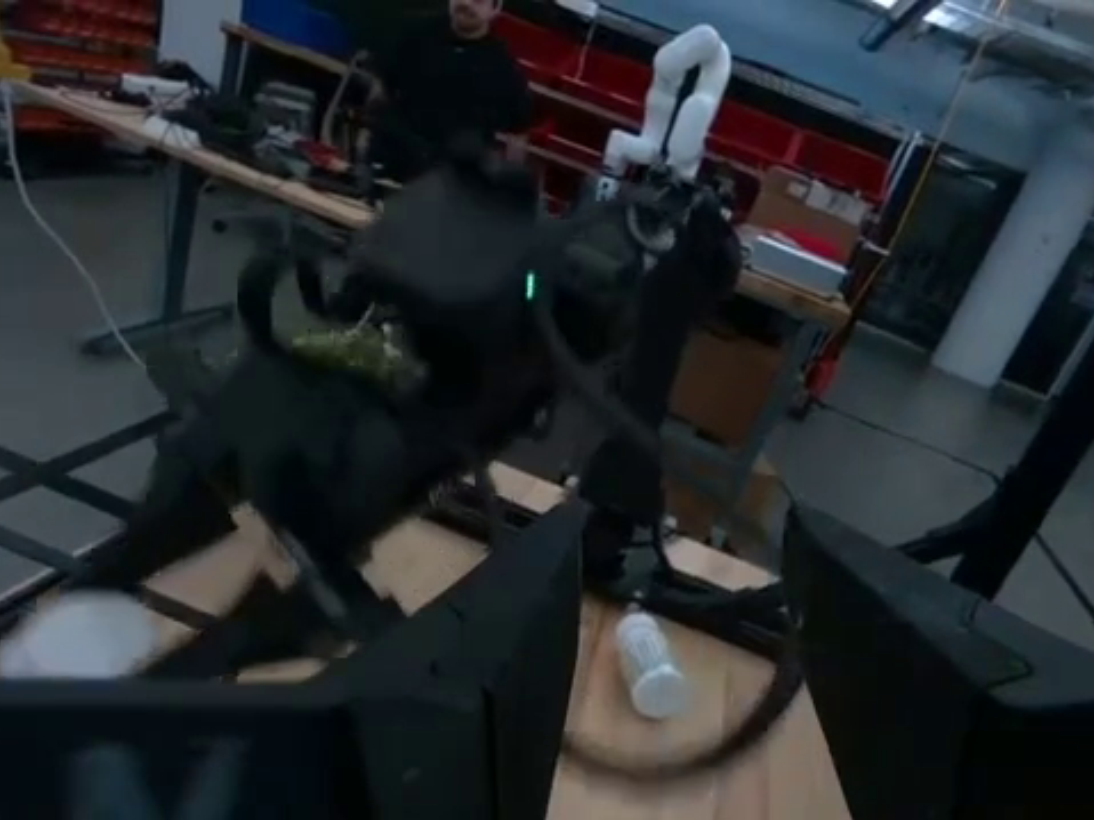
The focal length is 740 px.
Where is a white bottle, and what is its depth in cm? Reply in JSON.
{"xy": [649, 665], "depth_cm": 65.9}
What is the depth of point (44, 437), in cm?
208.3
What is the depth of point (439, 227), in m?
0.268
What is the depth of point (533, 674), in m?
0.072
